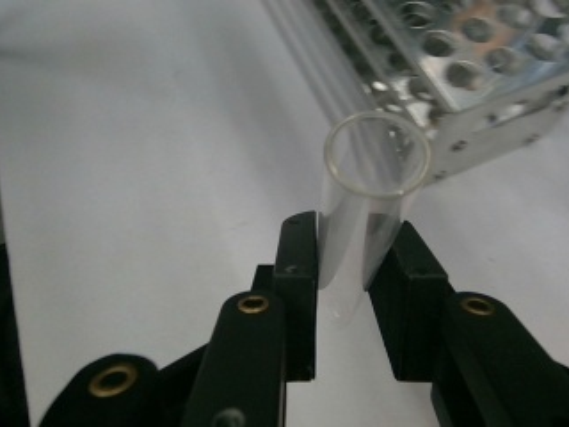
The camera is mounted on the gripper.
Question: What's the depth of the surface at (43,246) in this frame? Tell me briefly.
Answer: 23.6cm, roughly.

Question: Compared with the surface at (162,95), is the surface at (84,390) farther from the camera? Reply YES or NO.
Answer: NO

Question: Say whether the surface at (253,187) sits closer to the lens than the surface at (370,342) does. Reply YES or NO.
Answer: NO

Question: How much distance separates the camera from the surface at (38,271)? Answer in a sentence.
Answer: The surface at (38,271) sits about 22.9cm away.

